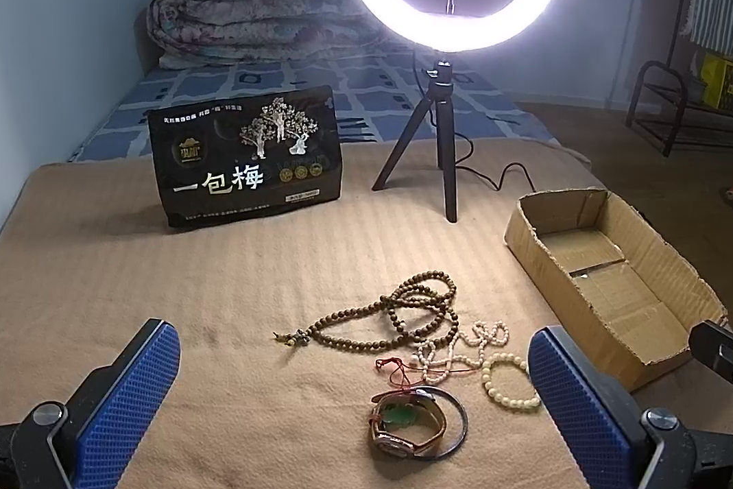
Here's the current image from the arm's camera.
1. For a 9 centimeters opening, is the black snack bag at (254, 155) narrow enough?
no
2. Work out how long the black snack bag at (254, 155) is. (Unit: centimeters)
23.6
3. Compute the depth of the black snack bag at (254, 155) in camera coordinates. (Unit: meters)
0.512
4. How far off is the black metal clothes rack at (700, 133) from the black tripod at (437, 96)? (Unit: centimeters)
234.9
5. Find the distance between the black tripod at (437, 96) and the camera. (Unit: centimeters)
52.2
